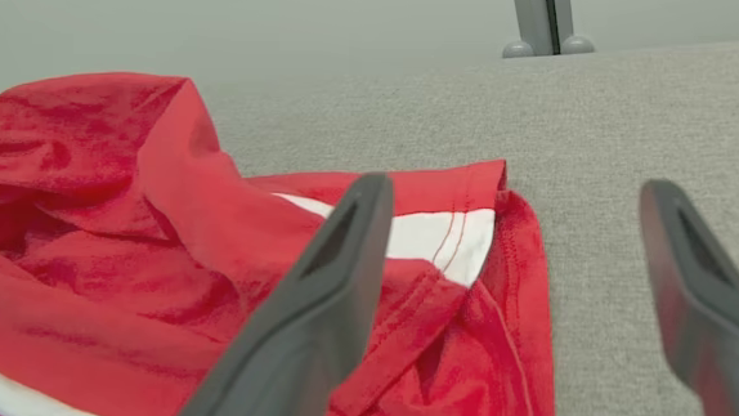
In this picture, how far from the camera is the spot at pixel 34,189? Use meters. Just the number.

0.33

closer to camera: the spot at pixel 86,241 or the spot at pixel 457,290?

spot at pixel 457,290

Estimate depth: the spot at pixel 733,25. Use meters. Just the number.

0.60

Estimate the camera's range to the spot at pixel 249,193. Use meters. Just the number.

0.23

what depth is the spot at pixel 595,59 at
Use meters. Just the number.

0.41

depth of the spot at pixel 1,79
Use meters. Just the number.

1.03

